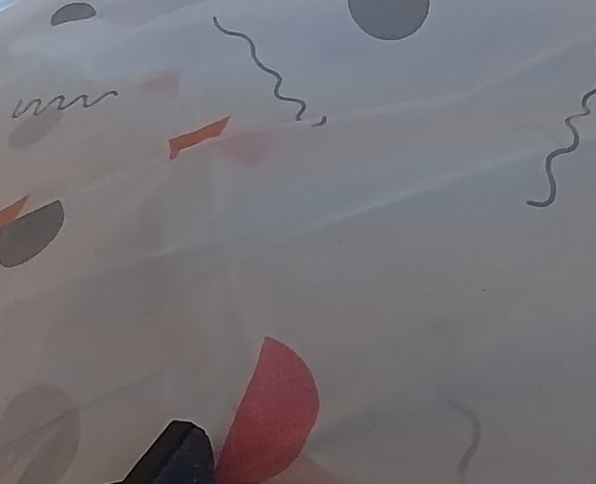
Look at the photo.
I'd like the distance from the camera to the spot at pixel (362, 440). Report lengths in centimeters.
11.2 centimetres
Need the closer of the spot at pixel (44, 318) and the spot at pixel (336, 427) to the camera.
the spot at pixel (336, 427)
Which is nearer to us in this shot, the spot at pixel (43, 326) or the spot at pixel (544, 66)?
the spot at pixel (43, 326)
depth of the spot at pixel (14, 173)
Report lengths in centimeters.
21.8 centimetres
